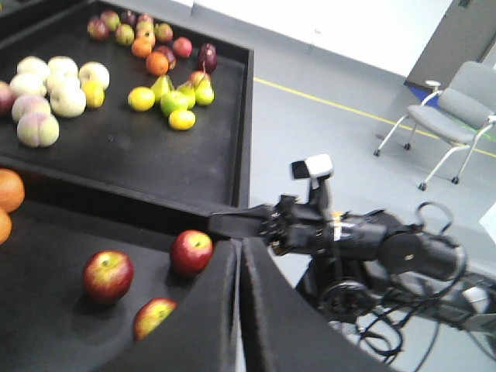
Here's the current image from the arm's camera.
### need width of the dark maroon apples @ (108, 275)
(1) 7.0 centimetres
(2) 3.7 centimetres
(1)

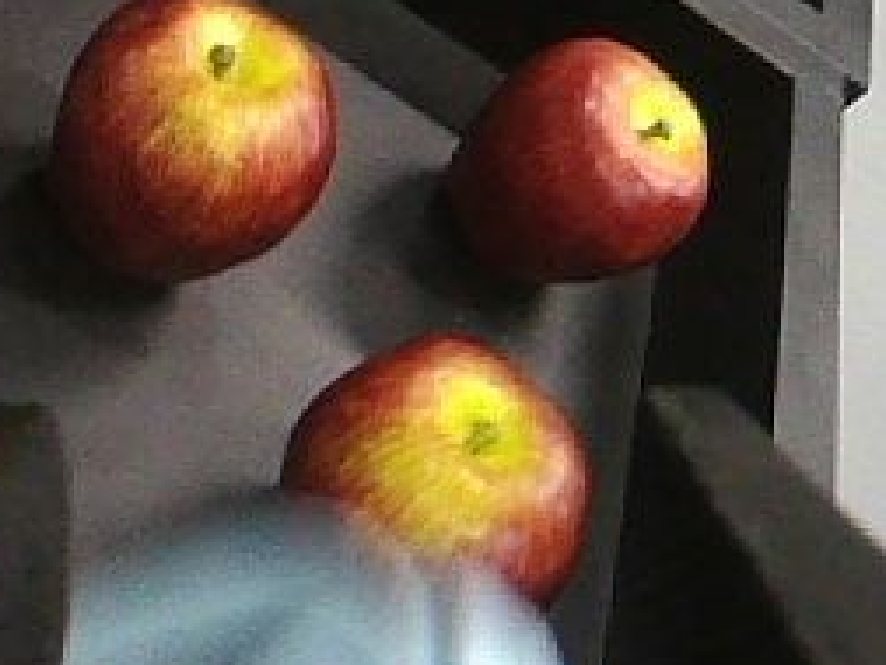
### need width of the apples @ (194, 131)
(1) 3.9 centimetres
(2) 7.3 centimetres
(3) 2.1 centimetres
(2)

